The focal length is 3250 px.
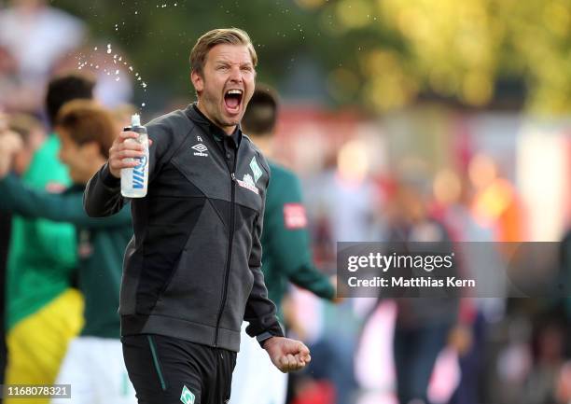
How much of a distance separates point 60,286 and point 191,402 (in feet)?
18.3

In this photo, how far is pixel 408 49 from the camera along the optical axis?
40281 mm

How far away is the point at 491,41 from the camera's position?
39.8 meters

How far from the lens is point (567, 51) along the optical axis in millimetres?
36812

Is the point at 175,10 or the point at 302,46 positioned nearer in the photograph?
the point at 175,10

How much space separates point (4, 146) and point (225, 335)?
3859 mm

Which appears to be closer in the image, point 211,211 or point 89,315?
point 211,211

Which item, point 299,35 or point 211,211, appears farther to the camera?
point 299,35

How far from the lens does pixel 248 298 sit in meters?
13.4

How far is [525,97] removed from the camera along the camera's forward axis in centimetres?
5306

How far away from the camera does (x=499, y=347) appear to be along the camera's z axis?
2859cm

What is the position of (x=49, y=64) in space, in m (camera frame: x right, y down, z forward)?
(-1.74, -1.01, 23.98)

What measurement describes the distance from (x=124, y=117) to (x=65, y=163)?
63.3 inches

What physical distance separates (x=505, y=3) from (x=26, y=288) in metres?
21.1

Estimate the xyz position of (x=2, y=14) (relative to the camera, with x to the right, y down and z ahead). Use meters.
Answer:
(-2.05, -1.36, 23.58)

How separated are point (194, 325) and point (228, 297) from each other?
0.24m

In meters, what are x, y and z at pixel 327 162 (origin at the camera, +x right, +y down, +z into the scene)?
(0.44, -0.41, 34.19)

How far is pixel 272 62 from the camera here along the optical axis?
31.5 m

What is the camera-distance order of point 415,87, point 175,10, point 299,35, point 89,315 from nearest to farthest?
point 89,315, point 175,10, point 299,35, point 415,87

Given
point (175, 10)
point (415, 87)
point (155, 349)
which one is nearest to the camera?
point (155, 349)

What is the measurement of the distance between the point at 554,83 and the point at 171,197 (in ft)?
84.3

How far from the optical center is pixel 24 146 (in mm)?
21000

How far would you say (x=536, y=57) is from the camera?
38.5 metres
